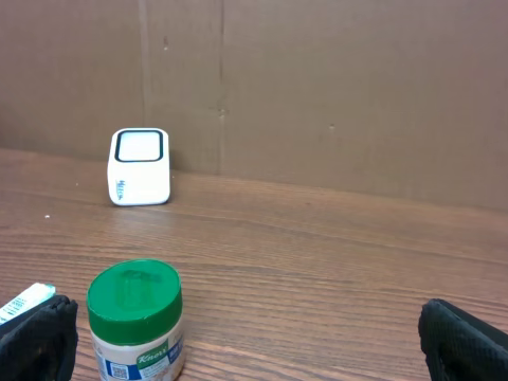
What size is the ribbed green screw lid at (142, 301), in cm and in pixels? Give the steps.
Real span ≈ 6.1 cm
Endpoints: (88, 306), (181, 298)
Apparent span = sqrt((181 - 88)^2 + (306 - 298)^2) = 93 px
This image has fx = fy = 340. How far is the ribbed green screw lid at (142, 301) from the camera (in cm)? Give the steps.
Depth = focal length * real span / apparent span = 340 * 6.1 / 93 = 22.3 cm
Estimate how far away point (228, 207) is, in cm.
54.4
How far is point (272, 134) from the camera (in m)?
0.61
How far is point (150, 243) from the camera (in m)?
0.44
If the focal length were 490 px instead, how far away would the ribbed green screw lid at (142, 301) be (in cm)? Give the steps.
Depth = focal length * real span / apparent span = 490 * 6.1 / 93 = 32.1 cm
